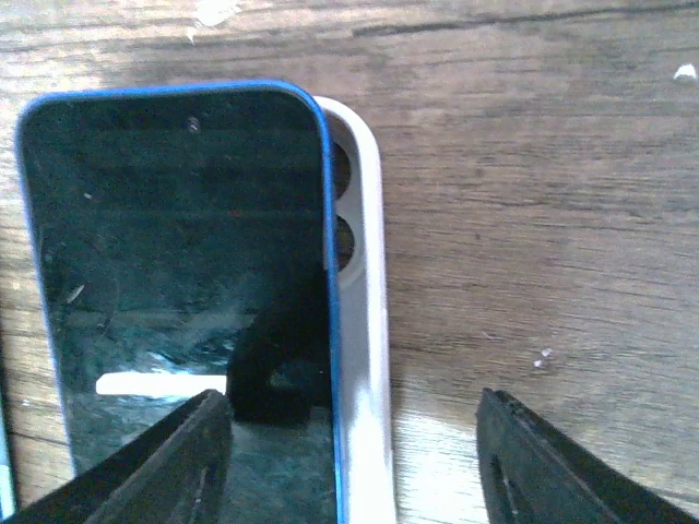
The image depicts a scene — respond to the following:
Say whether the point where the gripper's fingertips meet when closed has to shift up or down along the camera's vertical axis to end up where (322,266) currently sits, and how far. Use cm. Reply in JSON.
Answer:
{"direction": "up", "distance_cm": 3.3}

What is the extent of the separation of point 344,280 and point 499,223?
0.040 meters

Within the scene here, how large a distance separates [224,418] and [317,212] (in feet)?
0.153

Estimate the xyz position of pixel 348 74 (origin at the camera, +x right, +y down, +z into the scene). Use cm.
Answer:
(0.0, -4.5, 10.1)

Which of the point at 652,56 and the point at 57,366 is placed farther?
the point at 57,366

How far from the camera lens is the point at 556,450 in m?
0.064

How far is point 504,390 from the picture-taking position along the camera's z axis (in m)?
0.103

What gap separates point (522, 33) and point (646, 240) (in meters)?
0.052

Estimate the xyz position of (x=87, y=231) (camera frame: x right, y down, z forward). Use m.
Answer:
(-0.061, -0.007, 0.099)

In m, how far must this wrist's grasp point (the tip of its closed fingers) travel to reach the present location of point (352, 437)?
0.020

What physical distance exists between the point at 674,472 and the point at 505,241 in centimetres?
6.5

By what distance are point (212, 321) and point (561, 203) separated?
0.084 metres

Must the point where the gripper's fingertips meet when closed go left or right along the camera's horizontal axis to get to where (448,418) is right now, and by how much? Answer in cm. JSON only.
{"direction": "right", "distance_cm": 2.4}

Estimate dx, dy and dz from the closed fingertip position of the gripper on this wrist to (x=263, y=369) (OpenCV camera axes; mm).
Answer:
(-21, -9, 5)

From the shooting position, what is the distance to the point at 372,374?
10.7 centimetres

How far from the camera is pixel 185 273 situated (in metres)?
0.097

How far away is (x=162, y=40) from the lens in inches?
4.41

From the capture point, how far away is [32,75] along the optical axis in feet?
0.405

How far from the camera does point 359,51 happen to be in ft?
0.328

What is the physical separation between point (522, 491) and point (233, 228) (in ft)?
0.243

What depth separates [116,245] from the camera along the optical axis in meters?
0.099

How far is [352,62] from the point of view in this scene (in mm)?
101

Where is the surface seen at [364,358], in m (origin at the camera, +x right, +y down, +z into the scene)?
(0.004, 0.025, 0.110)

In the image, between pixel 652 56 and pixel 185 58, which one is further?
pixel 185 58
